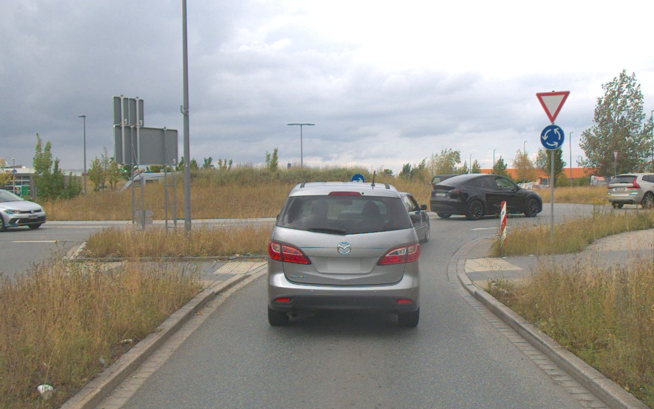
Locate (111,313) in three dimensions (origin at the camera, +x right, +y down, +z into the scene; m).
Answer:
(-1.98, 0.95, 6.44)

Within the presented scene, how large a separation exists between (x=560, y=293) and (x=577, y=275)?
1.87 ft

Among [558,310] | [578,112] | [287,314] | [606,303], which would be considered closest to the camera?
[606,303]

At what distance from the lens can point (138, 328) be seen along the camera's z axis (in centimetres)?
686

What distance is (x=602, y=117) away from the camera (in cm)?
6331

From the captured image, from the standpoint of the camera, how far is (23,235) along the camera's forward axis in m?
23.1

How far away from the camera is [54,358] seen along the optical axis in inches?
207

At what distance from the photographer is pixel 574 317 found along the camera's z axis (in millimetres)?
6993

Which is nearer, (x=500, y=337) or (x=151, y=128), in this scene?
(x=500, y=337)

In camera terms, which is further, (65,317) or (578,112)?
(578,112)

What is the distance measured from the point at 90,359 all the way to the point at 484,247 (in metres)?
12.4

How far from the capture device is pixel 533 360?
253 inches

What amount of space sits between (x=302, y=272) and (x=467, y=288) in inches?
167

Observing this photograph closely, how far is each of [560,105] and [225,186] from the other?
20561 mm

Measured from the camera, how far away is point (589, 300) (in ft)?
22.9

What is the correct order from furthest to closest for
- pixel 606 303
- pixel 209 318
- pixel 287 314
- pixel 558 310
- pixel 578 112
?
pixel 578 112
pixel 209 318
pixel 287 314
pixel 558 310
pixel 606 303

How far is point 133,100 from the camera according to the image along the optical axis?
1697cm

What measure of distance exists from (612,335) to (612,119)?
61.5 m

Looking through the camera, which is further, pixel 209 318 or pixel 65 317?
pixel 209 318

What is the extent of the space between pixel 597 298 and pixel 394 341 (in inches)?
81.4

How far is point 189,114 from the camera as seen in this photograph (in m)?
16.2

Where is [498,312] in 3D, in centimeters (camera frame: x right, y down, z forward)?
(216, 130, 870)

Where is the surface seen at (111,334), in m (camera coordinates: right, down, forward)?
(-1.96, 1.13, 6.39)
